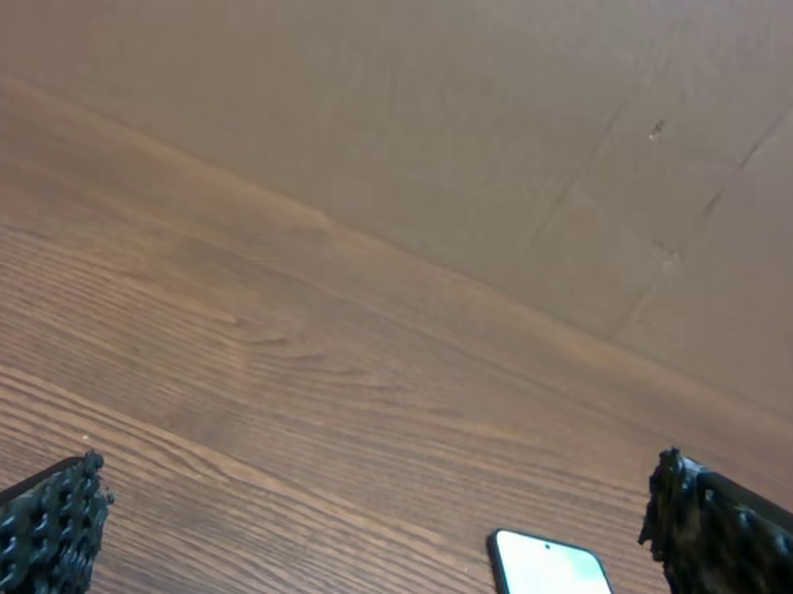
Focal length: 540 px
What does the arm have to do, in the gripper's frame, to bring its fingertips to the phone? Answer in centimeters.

right: 10.8 cm, down: 20.6 cm, forward: 14.0 cm

